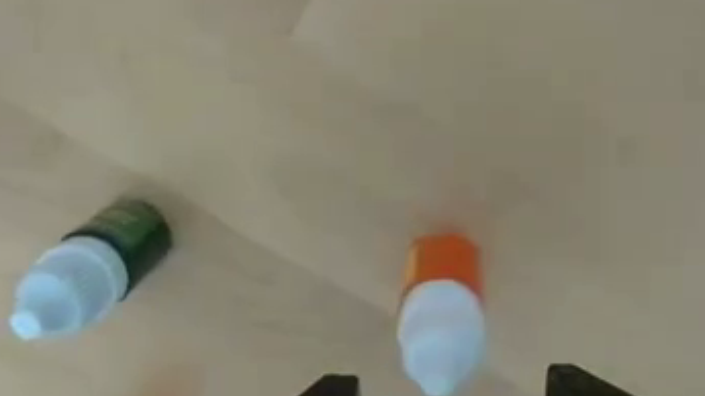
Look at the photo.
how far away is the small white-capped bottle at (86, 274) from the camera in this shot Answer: About 14 centimeters.
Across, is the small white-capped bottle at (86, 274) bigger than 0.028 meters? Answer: No
